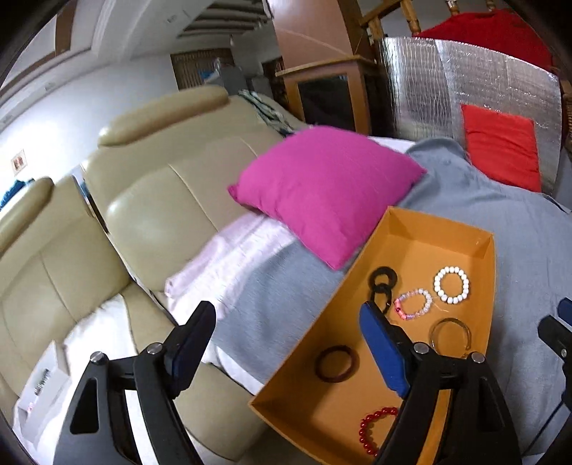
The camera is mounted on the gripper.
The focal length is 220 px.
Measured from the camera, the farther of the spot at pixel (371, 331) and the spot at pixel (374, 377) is the spot at pixel (374, 377).
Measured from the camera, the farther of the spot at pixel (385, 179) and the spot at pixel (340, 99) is the spot at pixel (340, 99).
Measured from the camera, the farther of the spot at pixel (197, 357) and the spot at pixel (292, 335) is the spot at pixel (292, 335).
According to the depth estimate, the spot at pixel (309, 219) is 37.5 cm from the camera.
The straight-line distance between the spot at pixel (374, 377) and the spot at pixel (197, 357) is 21.8 cm.
